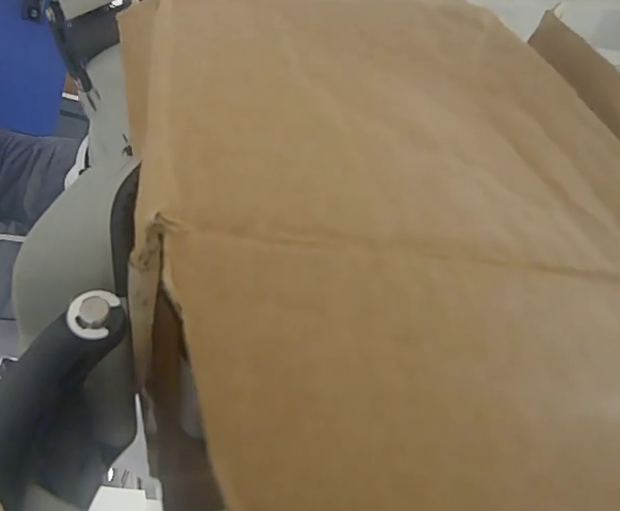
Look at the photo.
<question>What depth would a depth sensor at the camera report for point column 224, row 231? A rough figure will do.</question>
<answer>~73 mm</answer>
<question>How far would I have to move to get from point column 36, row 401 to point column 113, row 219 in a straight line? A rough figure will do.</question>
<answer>~42 mm</answer>
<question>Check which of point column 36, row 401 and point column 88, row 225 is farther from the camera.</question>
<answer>point column 88, row 225</answer>
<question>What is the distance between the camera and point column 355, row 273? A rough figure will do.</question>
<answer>~77 mm</answer>
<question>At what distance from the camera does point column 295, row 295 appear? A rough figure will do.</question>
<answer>~72 mm</answer>
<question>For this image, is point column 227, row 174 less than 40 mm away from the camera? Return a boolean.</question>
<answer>false</answer>
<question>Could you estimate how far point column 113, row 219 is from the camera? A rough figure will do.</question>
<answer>~98 mm</answer>
